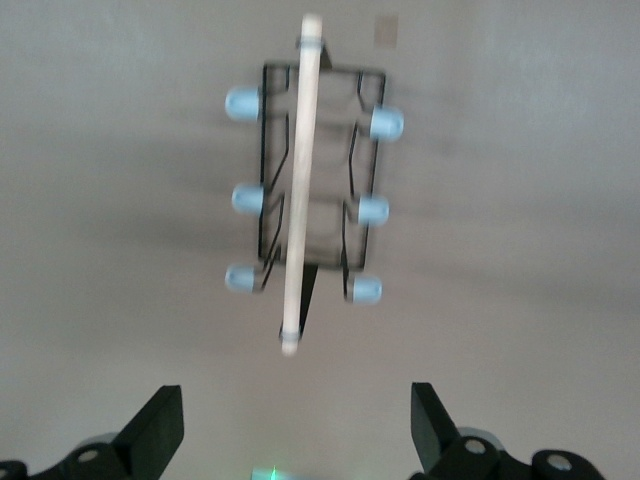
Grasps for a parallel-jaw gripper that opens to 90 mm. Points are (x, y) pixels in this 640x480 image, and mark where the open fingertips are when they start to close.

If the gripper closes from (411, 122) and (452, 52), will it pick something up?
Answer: No

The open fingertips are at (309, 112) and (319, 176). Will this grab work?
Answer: No

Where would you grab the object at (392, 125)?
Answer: [[382, 147], [385, 98]]

